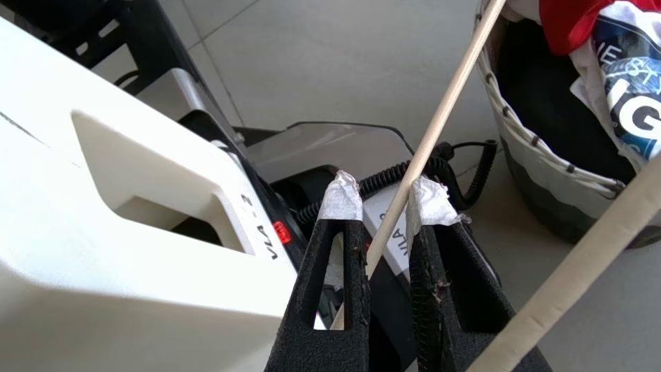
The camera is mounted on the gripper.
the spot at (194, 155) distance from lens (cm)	32.0
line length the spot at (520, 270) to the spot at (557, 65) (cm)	37.3
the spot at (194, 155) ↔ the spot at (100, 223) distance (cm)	14.3
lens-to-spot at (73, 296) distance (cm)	15.2
